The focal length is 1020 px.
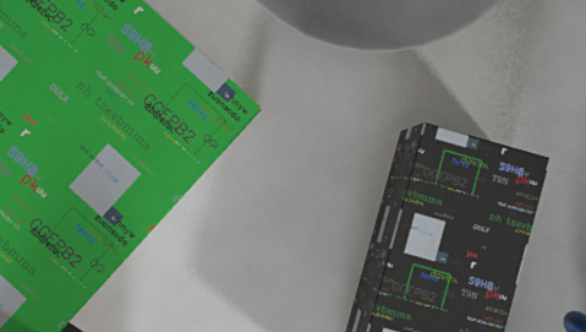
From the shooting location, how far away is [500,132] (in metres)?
0.616

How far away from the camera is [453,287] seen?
1.699 ft

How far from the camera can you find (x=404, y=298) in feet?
1.697

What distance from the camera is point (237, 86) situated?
1.923 ft

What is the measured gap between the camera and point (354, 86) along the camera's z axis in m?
0.615
